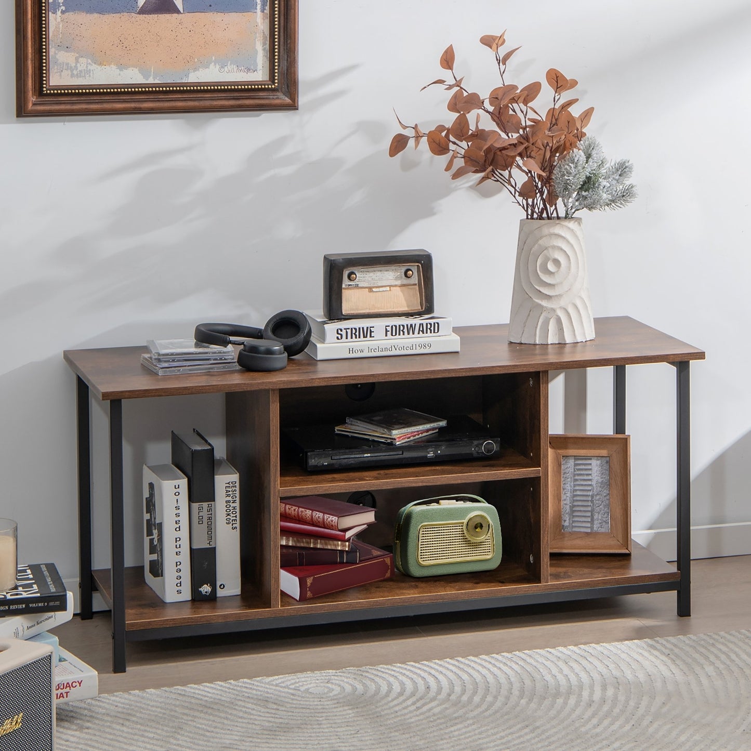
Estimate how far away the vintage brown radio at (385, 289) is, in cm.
471.1
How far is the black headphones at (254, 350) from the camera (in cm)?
450.3
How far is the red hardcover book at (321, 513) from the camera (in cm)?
471.1
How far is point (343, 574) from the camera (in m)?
4.621
